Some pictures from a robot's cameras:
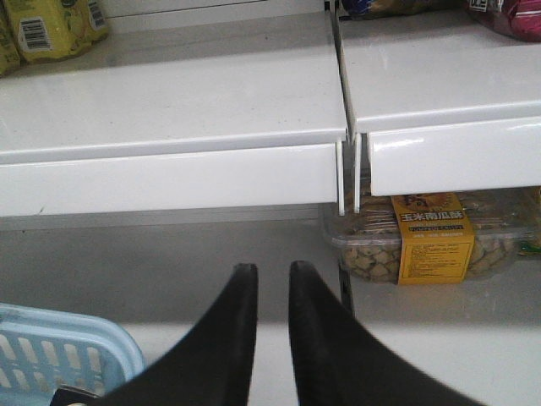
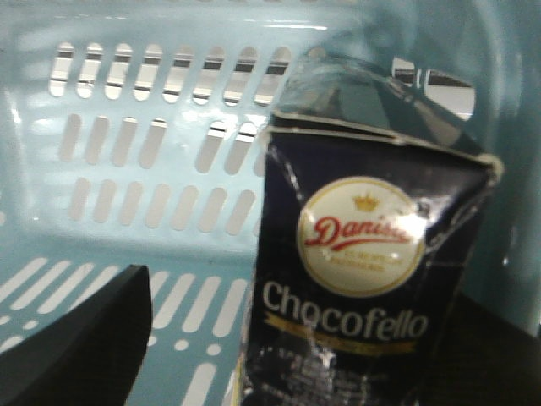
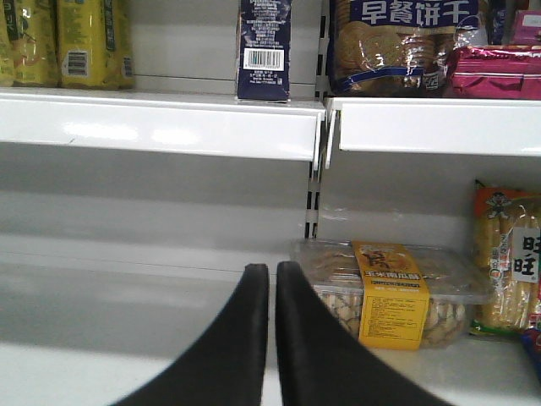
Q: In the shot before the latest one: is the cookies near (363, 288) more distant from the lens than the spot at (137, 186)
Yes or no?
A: no
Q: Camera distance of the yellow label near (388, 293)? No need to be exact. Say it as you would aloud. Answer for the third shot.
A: four hundred seventy-two millimetres
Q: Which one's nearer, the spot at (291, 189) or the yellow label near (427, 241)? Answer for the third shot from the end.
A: the spot at (291, 189)
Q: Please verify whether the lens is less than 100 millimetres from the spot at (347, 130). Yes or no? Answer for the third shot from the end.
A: no
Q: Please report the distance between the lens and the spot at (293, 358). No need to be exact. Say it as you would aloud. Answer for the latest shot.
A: seventy-five millimetres
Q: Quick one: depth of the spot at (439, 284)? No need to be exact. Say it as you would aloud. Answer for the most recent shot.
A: four hundred ninety-two millimetres
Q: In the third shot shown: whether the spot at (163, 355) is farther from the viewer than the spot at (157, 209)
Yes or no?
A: no
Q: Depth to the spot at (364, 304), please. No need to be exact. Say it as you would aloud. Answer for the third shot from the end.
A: four hundred eighty-eight millimetres
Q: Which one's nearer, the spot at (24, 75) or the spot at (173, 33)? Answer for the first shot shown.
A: the spot at (24, 75)
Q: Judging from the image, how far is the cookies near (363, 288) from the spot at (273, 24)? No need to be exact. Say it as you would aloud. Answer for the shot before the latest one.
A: one hundred sixty-two millimetres
